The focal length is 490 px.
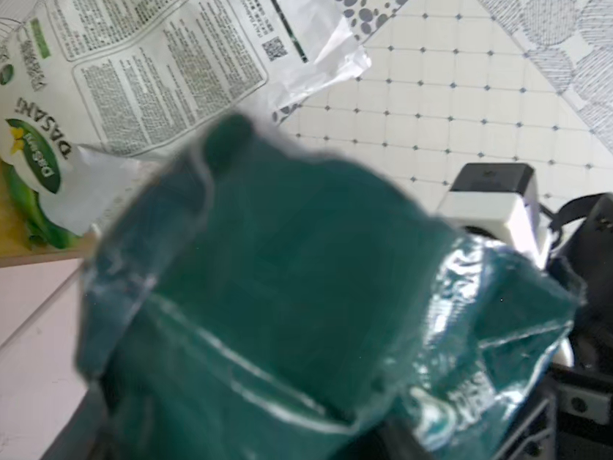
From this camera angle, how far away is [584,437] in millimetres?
234

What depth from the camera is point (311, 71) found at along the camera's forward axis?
0.334m

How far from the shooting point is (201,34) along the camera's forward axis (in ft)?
1.072

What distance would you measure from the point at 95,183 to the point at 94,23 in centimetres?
11.5

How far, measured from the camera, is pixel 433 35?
0.649 metres

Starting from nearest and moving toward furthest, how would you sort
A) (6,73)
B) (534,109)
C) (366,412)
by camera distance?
(366,412) → (6,73) → (534,109)

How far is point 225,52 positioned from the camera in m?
0.325

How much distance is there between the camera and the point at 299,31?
1.096 feet

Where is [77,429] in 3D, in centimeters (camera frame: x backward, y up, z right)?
(-7.3, -2.7, -3.4)

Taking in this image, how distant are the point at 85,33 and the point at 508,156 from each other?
538 millimetres

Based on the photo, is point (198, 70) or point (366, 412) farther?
point (198, 70)

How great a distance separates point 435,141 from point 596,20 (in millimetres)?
221

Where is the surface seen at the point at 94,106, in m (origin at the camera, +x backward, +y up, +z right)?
(-0.319, 0.080, -0.147)

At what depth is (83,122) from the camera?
1.029 ft

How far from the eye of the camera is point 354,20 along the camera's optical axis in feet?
2.175

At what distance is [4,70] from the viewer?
13.04 inches

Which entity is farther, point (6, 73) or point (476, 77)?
point (476, 77)

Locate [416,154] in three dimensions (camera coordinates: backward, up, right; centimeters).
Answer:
(-69.1, 10.1, 14.6)

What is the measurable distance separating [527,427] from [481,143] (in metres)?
0.508

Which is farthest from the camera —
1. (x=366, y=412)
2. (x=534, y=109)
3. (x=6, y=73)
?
(x=534, y=109)

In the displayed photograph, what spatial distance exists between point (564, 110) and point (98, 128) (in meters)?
0.565

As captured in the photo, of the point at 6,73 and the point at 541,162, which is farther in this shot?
the point at 541,162

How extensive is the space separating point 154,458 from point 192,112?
0.286 m
